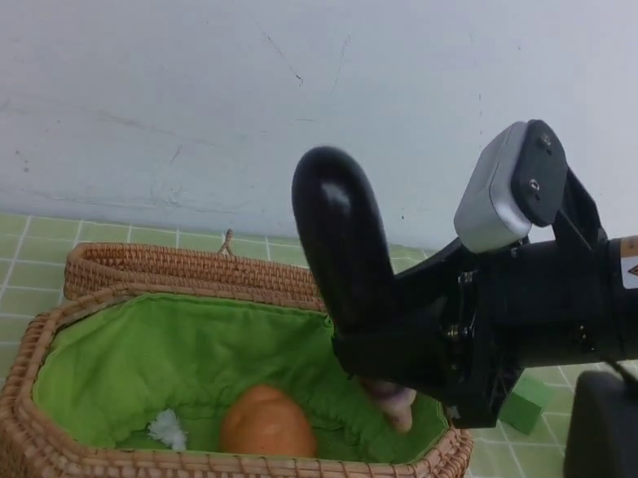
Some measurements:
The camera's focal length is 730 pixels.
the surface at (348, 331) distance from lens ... 380 mm.
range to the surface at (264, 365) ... 534 mm.
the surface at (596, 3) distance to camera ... 711 mm.
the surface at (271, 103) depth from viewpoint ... 729 mm.
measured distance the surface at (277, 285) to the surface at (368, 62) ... 235 mm.
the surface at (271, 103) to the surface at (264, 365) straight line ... 298 mm.
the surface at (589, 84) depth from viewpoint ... 763 mm.
